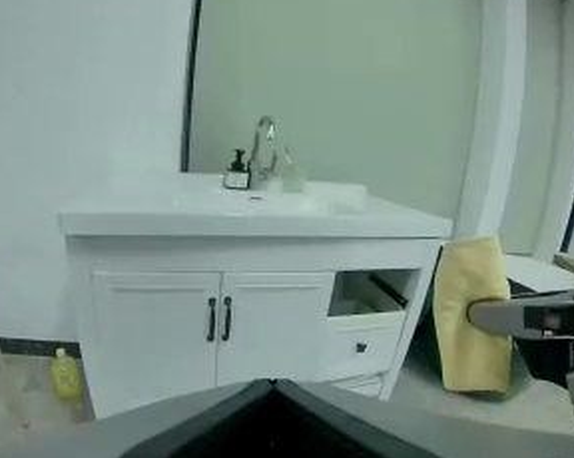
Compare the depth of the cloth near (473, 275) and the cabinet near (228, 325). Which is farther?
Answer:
The cabinet.
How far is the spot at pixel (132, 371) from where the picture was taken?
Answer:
I'd estimate 26.5 in.
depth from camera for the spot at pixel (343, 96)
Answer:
Roughly 50.3 in from the viewpoint.
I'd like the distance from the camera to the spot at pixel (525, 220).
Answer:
The depth is 77.4 in.
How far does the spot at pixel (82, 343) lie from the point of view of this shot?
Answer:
Around 24.0 in.
